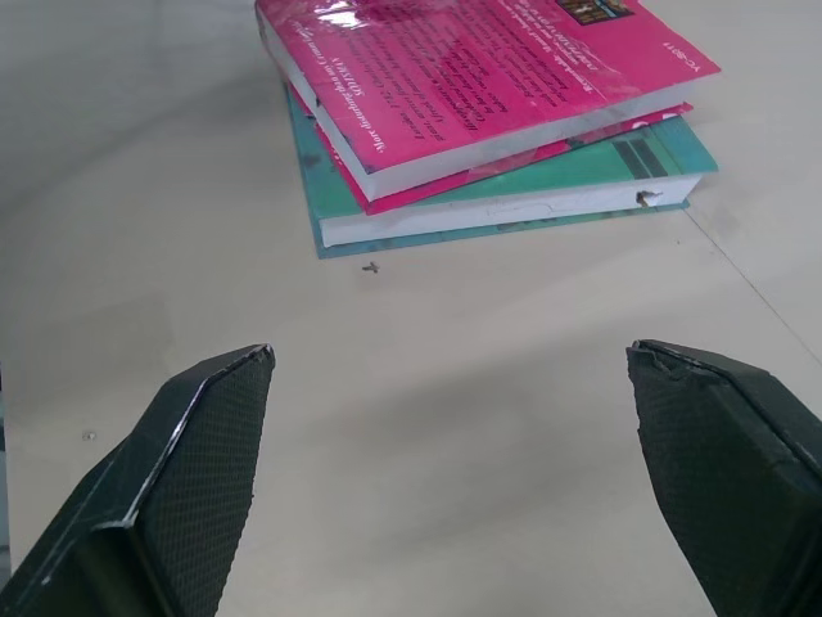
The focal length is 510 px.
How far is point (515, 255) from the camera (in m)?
0.292
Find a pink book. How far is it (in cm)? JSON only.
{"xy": [424, 90], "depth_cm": 27.7}
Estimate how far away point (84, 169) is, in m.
0.300
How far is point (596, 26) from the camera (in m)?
0.321
